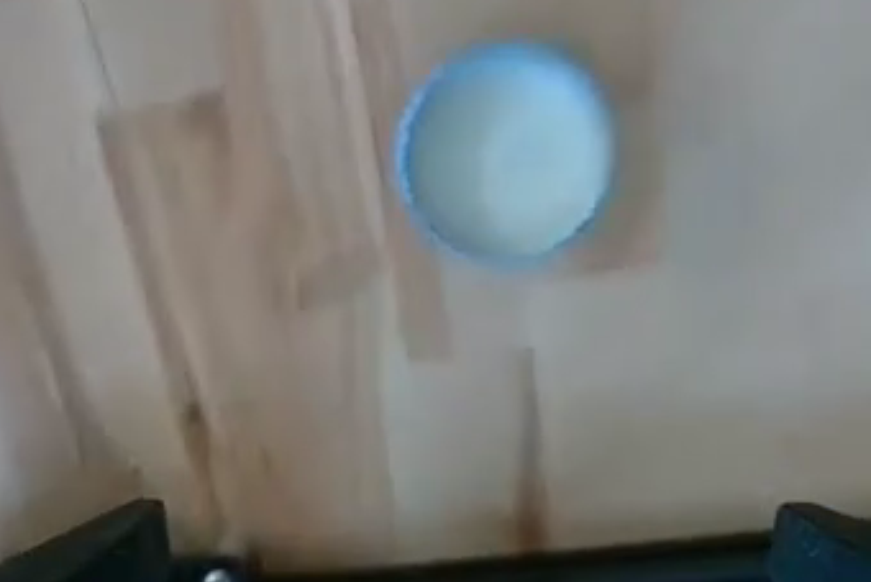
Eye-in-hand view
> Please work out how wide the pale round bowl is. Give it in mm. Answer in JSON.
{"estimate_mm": 64}
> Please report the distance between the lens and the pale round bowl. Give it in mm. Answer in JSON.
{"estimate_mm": 237}
